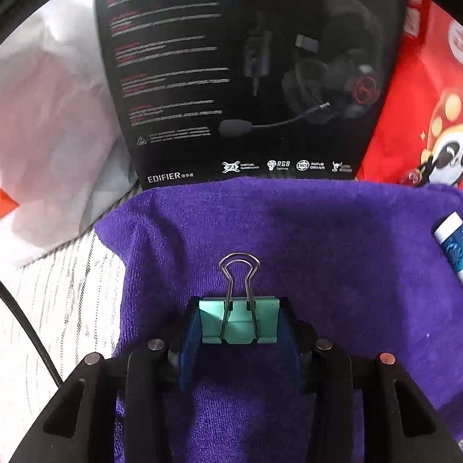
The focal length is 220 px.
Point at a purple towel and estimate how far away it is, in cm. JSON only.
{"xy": [354, 254], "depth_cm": 14.5}
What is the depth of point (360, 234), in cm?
15.2
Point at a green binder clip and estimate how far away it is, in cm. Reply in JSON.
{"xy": [231, 320], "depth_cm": 11.0}
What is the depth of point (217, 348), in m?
0.114
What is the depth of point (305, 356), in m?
0.070
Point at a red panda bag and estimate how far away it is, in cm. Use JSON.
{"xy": [411, 150], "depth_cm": 13.9}
